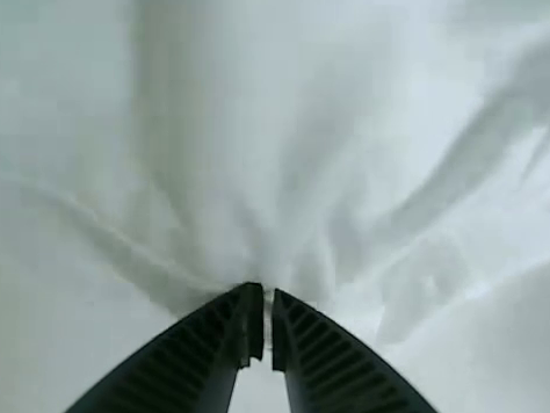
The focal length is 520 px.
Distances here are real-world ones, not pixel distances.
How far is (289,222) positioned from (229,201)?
0.017 m

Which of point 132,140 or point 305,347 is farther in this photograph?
point 132,140

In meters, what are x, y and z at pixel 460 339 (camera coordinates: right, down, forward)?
(0.052, 0.038, 0.145)

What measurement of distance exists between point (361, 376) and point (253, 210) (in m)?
0.055

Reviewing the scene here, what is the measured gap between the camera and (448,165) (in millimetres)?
131

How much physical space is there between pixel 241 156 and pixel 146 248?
37 millimetres

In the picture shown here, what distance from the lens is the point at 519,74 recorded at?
12.5 centimetres

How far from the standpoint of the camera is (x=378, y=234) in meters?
0.136

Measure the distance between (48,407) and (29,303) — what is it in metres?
0.035

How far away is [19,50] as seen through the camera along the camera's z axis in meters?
0.129

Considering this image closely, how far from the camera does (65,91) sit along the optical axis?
131mm

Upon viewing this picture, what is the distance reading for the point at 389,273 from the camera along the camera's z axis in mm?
140

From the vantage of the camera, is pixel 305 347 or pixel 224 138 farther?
pixel 224 138

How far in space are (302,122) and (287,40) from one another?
1.9 centimetres

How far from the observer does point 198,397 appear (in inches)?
3.63

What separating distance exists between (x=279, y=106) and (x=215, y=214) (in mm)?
32

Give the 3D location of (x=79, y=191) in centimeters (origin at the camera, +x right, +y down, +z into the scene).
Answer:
(-5.1, -0.4, 13.8)

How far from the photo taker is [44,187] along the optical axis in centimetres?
13.8

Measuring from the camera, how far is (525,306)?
14.1 centimetres

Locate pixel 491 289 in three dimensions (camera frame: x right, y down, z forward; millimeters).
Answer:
(59, 23, 140)

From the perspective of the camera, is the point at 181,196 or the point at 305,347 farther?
the point at 181,196
